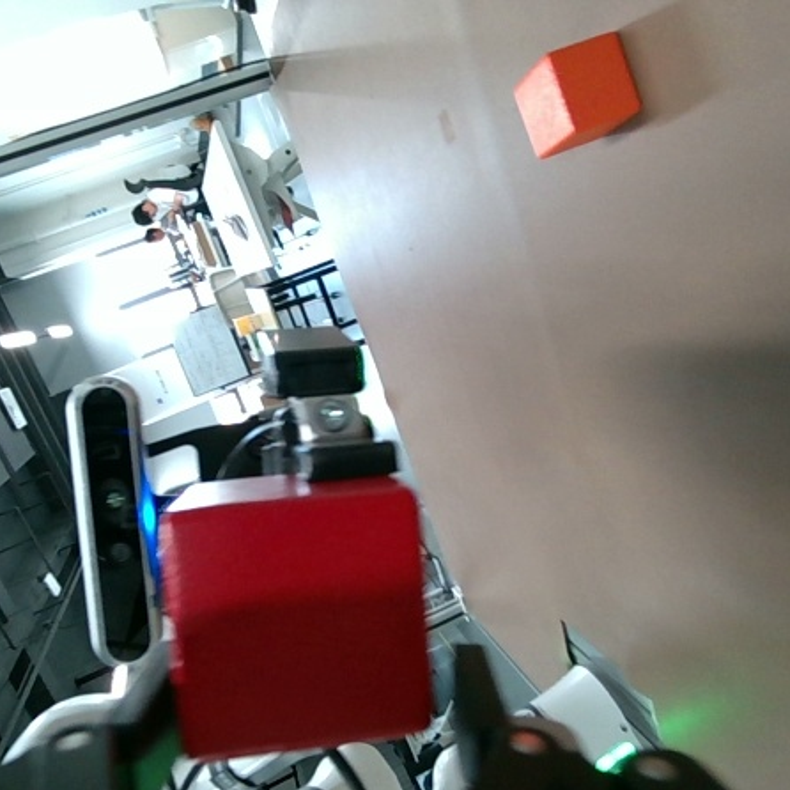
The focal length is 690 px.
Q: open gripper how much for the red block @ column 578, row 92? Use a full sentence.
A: A gripper closing on the red block @ column 578, row 92 needs an opening of about 75 mm.
